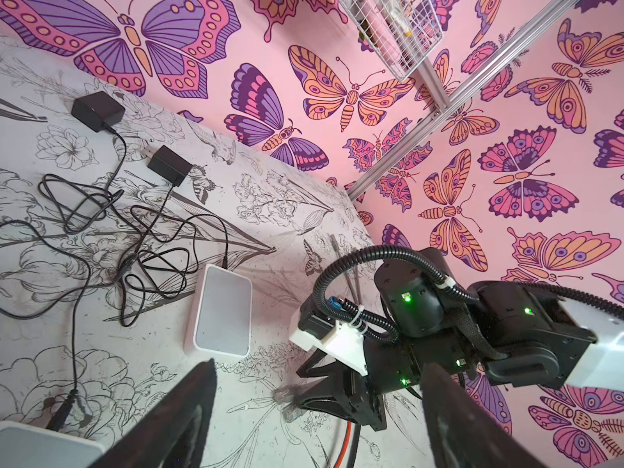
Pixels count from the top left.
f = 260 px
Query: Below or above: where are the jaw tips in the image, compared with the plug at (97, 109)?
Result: Below.
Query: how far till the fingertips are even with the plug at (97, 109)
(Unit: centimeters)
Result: 31.6 cm.
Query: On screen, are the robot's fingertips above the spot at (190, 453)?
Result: Yes.
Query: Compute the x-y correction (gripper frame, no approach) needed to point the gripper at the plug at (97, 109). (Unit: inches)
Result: 11.2 in to the left / 2.5 in up.
